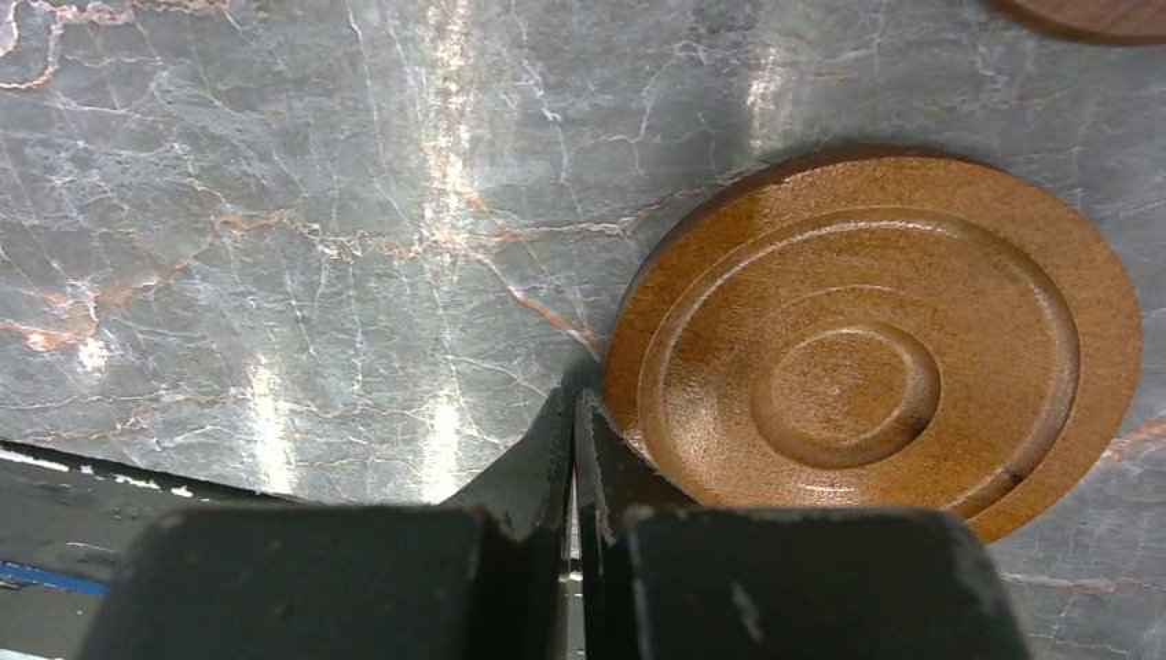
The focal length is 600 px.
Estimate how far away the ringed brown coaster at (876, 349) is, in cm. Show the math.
Physical size ~ 10.6 cm
Opposite edges: (623, 302), (1139, 369)
Apparent size = sqrt((1139 - 623)**2 + (369 - 302)**2) = 520 px
Distance = focal length * physical size / apparent size = 600 * 10.6 / 520 = 12.2 cm
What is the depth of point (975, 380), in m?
0.13
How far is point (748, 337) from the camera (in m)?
0.13
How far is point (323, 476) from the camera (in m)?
0.18
